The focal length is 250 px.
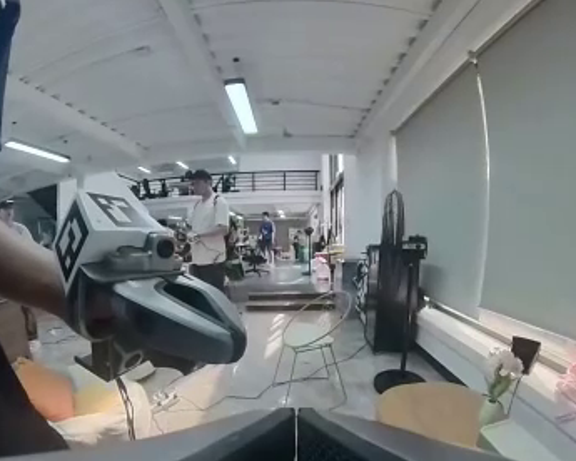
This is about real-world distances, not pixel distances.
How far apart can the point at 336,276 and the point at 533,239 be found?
3.075m

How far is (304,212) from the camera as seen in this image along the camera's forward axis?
5.234 metres

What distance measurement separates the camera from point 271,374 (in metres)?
1.892

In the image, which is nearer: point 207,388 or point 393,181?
point 207,388

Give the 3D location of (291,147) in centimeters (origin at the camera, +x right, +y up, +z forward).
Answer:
(5.1, 143.6, 438.4)

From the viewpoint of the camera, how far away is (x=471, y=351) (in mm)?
1345

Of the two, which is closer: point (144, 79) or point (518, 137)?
point (518, 137)

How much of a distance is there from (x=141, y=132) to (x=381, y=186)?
3.804 metres

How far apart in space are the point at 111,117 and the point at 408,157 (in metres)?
4.021

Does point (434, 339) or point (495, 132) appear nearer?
point (495, 132)

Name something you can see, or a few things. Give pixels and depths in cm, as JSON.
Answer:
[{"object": "flower vase", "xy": [500, 381], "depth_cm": 55.0}]

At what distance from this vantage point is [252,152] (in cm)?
441.3

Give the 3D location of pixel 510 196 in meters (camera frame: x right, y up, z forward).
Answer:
(1.459, 0.296, 1.359)

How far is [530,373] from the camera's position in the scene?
902 mm

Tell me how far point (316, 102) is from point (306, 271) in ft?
10.075

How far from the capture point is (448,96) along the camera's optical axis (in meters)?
2.076

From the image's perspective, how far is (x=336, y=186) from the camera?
5090 millimetres

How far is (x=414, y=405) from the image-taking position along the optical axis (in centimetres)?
77.5
